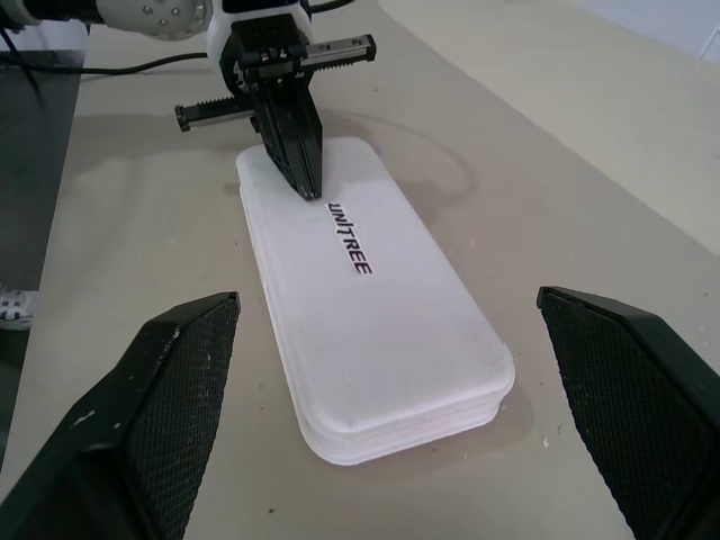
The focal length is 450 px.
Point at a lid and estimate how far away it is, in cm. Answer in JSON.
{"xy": [396, 365], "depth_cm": 17.4}
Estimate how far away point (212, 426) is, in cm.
8.4
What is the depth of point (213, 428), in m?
0.085
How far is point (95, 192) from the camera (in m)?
0.285
